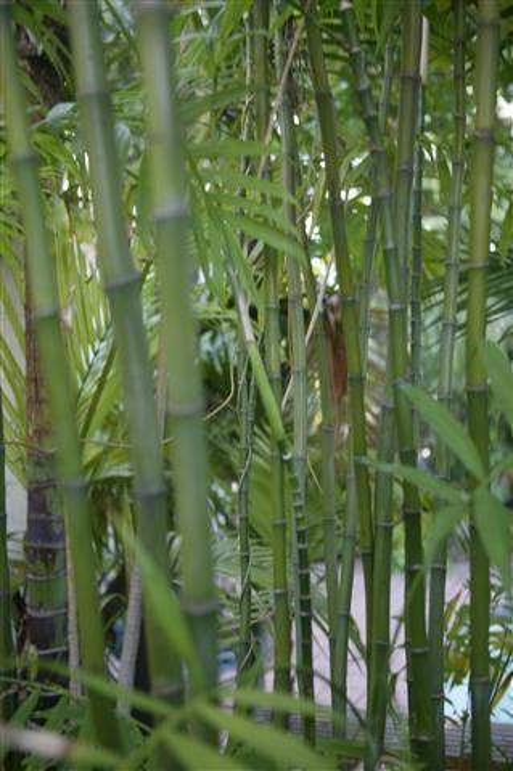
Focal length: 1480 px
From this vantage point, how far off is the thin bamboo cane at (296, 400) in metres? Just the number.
2.66
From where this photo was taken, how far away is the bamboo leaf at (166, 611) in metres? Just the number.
1.78
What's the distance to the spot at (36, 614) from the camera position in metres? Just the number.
3.68
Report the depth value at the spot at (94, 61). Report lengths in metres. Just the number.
1.95
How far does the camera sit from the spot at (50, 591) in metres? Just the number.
3.68
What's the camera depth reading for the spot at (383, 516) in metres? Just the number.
2.49
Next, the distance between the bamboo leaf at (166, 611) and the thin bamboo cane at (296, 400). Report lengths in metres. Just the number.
0.93
